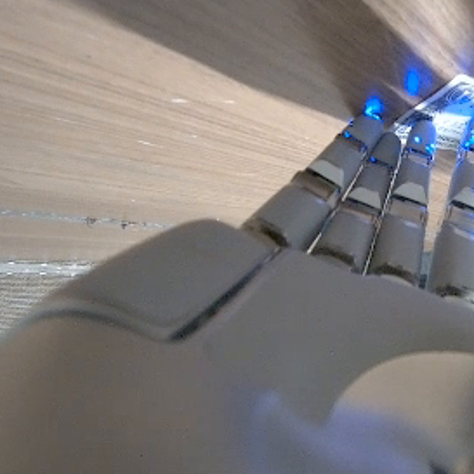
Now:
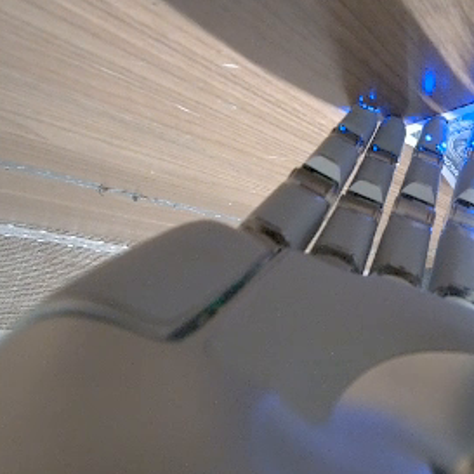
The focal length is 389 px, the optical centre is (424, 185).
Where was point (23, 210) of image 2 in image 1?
[19, 248]
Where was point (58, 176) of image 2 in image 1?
[43, 215]
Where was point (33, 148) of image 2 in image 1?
[12, 194]
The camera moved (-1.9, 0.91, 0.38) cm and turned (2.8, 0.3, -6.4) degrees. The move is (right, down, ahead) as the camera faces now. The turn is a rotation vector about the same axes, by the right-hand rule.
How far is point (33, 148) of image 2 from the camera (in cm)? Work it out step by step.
Match in image 1: (12, 194)
Lens distortion: small
Without the rotation = (12, 194) rotated by (-2.8, -0.3, 6.4) degrees = (8, 167)
Parallax in x = 8 - 33 = -25 px
Pixels from centre = 8 - 424 = -416 px
Depth = (focal length * move right - pixels from centre * move ahead) / parallax = (389 * (-1.9) - (-416) * 0.38) / (-25) = (-739.1 - (-158.08)) / (-25) = -581.02 / (-25) = 23.2 cm
